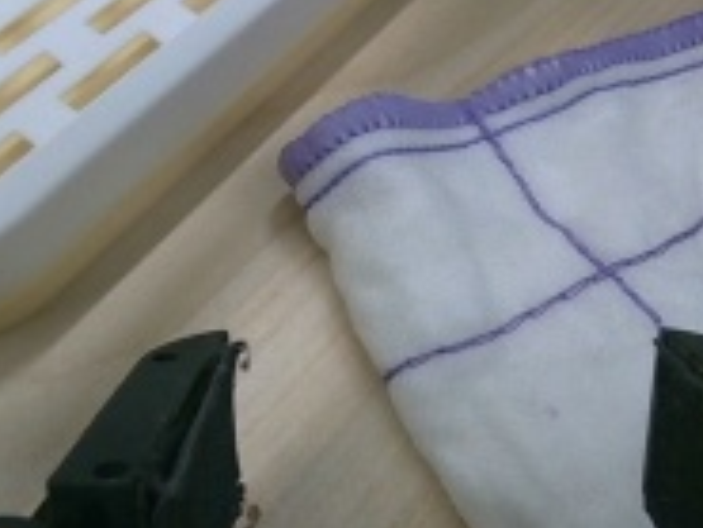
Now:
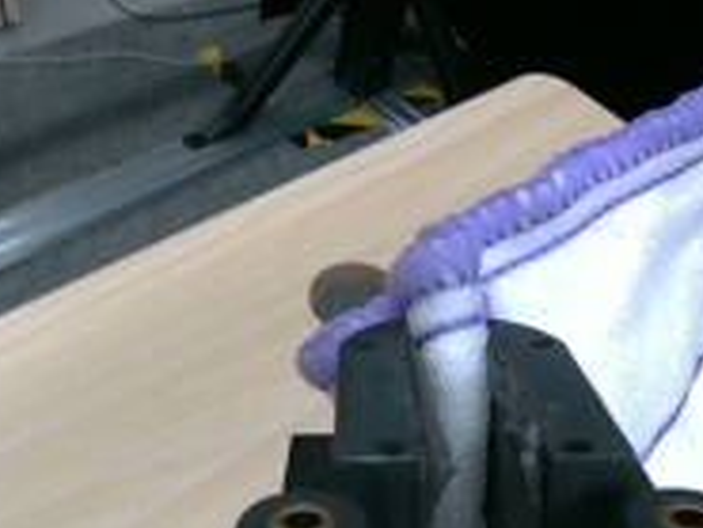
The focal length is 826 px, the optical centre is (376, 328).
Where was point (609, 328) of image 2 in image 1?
moved
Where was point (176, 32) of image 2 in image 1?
out of view
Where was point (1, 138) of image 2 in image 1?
out of view
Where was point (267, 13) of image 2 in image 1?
out of view
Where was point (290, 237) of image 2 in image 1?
out of view
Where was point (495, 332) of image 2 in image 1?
moved
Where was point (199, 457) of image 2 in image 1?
out of view
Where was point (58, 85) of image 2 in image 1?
out of view
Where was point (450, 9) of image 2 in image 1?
out of view
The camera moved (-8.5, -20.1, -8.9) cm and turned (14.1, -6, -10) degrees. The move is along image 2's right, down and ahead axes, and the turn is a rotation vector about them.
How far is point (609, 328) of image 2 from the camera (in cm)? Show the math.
Match in image 1: it moved, so can't triangulate
Depth by eye ≈ 10.4 cm
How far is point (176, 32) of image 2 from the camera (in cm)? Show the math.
Match in image 1: out of view, so can't triangulate
Depth by eye ≈ 156.8 cm
